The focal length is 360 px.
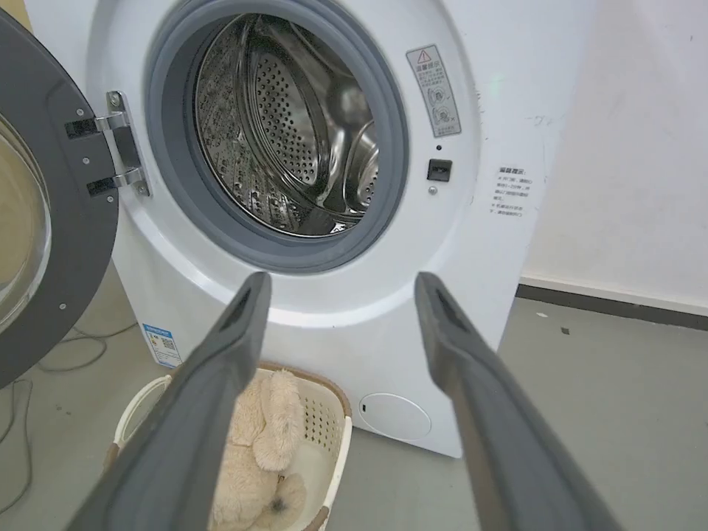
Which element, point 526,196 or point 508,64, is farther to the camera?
point 526,196

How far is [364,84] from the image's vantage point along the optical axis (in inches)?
13.49

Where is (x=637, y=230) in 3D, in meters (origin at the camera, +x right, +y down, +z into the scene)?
(0.611, -0.076, 0.790)

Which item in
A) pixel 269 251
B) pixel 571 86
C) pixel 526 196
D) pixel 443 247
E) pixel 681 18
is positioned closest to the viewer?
pixel 571 86

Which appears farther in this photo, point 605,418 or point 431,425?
point 605,418

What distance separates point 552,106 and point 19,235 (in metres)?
0.546

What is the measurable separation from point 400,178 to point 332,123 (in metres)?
0.433

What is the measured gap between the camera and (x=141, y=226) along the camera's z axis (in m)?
0.526

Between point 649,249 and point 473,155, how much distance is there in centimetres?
70.7

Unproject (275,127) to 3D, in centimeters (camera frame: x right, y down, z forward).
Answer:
(-16.7, -29.2, 75.6)

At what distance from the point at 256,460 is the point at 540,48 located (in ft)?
1.785

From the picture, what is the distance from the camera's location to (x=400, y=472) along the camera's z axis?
0.587 meters

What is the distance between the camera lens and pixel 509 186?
339mm

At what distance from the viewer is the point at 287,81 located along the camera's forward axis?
2.338 feet

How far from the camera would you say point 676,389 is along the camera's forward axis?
72.9 cm

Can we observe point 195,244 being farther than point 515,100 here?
Yes

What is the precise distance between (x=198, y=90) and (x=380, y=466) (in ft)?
2.056

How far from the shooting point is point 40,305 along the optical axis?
0.408m

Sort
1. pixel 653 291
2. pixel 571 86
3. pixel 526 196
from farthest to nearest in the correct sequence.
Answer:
pixel 653 291 > pixel 526 196 > pixel 571 86

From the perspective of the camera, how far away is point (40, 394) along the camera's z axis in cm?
68.8

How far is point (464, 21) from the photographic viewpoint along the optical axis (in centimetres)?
28.6

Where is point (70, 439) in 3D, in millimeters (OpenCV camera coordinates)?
(-512, 315, 610)

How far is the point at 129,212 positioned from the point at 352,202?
0.461 metres
